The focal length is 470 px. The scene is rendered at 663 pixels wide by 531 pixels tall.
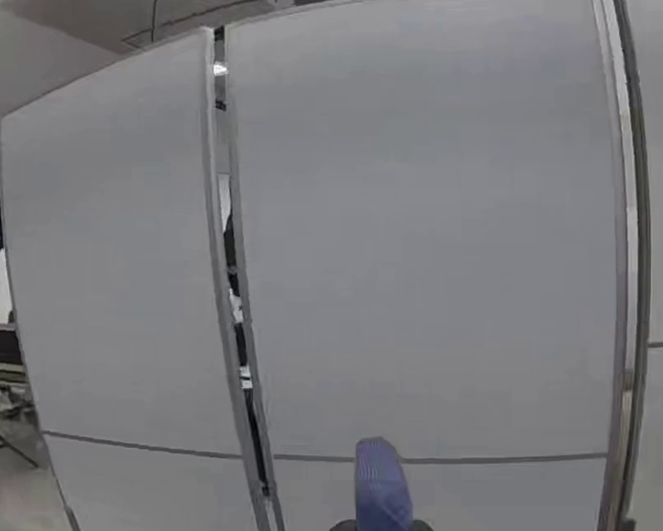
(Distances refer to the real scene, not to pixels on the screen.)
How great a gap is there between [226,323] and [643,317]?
1.08 meters

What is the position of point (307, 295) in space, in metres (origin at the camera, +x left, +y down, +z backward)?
(0.061, 0.076, -1.201)

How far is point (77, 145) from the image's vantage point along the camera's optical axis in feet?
4.45

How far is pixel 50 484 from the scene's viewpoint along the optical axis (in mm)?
2258

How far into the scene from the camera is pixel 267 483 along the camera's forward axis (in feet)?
4.27

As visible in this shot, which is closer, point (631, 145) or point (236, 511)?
point (631, 145)

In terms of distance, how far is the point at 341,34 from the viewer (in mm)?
1117

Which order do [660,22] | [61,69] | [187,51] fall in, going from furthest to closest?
[61,69] > [187,51] > [660,22]

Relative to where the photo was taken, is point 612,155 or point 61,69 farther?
point 61,69

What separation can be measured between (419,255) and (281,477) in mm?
759

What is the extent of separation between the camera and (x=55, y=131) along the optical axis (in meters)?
1.38

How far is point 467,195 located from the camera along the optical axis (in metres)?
1.07

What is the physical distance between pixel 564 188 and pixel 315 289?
26.00 inches

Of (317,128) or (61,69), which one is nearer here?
(317,128)

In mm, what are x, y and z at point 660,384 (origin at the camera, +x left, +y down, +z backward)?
(-814, 278, -946)

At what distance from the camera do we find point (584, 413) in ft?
3.36

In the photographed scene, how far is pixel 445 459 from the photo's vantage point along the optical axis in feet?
3.72

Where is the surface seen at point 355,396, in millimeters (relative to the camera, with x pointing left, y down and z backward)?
(-59, 341, -1190)

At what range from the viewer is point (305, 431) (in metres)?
1.24

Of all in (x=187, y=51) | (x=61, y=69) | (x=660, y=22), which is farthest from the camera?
(x=61, y=69)

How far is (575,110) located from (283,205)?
2.484 ft

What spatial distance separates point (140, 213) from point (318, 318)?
60.7cm

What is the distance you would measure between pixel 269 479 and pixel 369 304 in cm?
62.3
